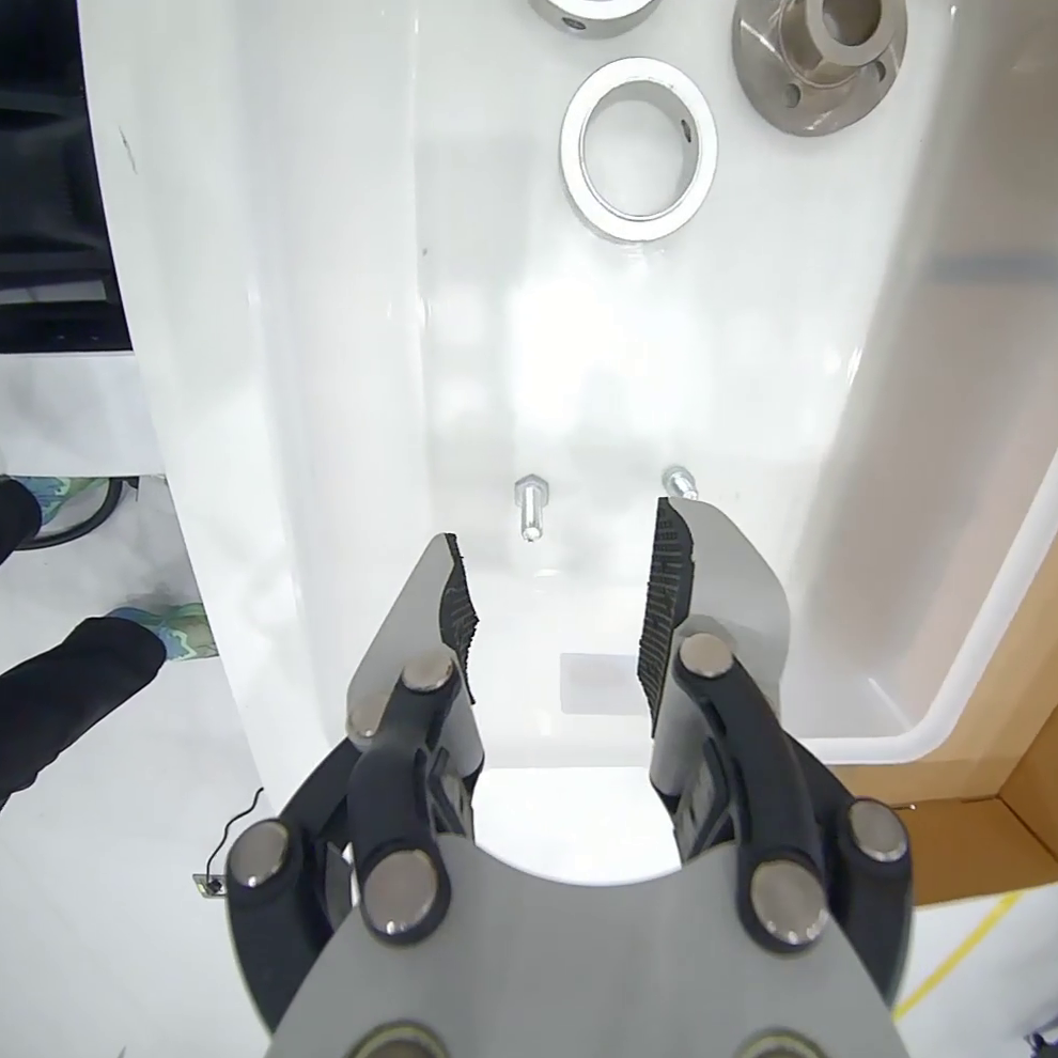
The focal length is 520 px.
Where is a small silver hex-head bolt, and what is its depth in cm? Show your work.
Position in the image: (528, 503)
Edges: (532, 473), (532, 542)
Apparent span = 542 - 473 = 69 px
True span ≈ 2.9 cm
Depth = focal length * true span / apparent span = 520 * 2.9 / 69 = 21.9 cm
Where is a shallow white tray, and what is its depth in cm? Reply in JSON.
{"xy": [1020, 513], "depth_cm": 13.5}
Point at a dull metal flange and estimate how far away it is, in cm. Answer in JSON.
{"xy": [821, 65], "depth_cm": 14.2}
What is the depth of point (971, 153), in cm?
15.6
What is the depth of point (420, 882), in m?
0.057
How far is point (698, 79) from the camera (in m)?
0.156
